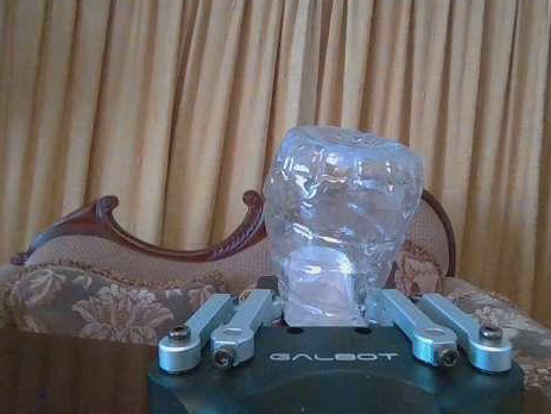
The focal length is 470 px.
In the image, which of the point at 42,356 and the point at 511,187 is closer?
the point at 42,356

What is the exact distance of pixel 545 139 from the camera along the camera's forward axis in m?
2.259

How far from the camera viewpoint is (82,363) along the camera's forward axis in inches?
22.87

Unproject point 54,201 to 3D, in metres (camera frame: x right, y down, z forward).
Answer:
(-1.124, -0.030, 2.403)

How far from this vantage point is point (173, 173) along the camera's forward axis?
2355mm

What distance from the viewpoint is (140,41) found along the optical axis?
230.4 cm

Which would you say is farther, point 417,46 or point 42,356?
point 417,46

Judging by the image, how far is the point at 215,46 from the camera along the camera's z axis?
2308 mm

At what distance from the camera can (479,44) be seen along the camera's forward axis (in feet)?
7.361

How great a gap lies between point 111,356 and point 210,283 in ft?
3.454

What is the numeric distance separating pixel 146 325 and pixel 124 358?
100.0 cm

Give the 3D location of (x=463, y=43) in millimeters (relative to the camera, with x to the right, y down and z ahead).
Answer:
(953, -827, 2261)

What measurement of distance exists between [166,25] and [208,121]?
519 mm

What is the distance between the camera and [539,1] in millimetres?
2233

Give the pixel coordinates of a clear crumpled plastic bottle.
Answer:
(340,221)

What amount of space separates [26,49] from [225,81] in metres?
1.011

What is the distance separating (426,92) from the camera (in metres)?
2.289
